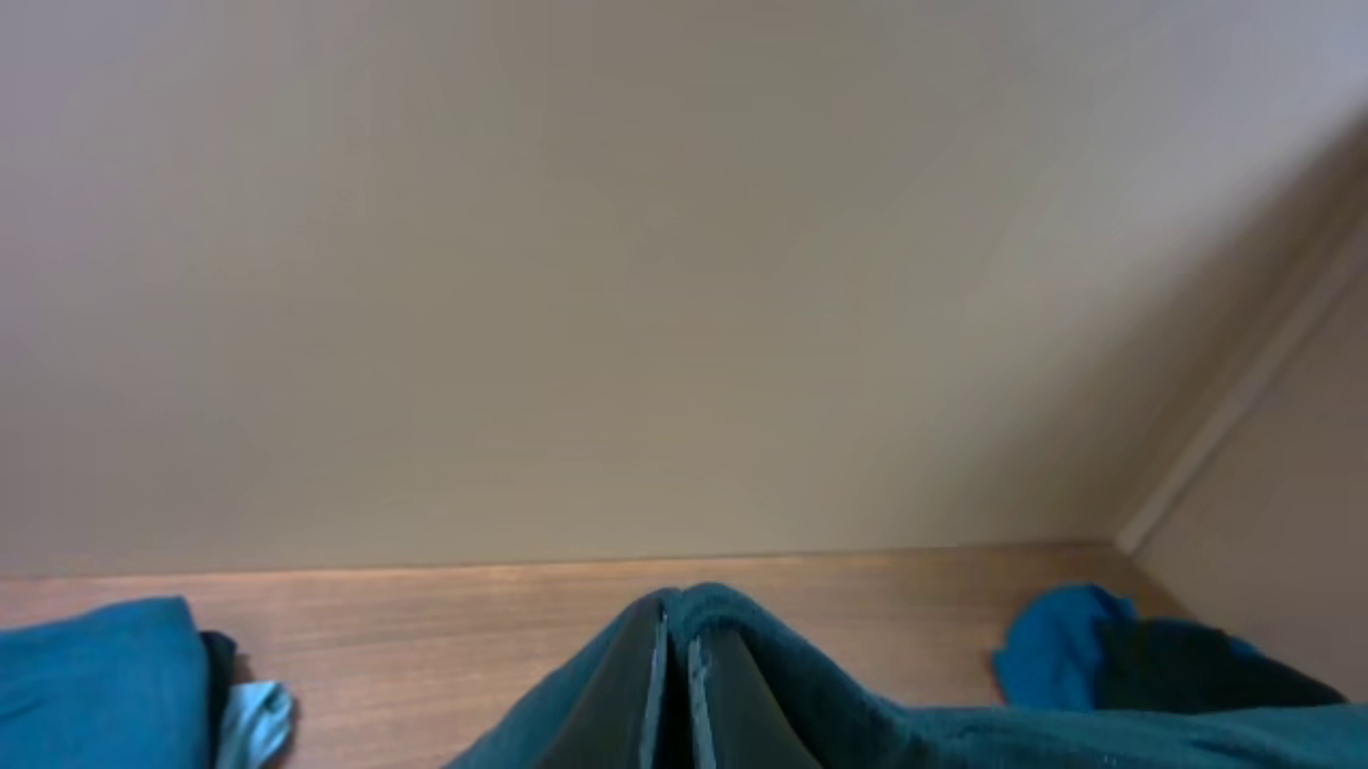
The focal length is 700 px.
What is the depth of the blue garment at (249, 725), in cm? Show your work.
Physical size ≈ 4.9 cm
Edge pixels: (223, 721), (288, 731)
Size in the image = √((288 − 223)² + (731 − 721)²) = 66 px
Distance from the camera = focal length × physical size / size in the image = 700 × 4.9 / 66 = 52.0 cm
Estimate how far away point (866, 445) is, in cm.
80.9
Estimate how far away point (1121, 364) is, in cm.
83.2
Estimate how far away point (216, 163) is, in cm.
48.3
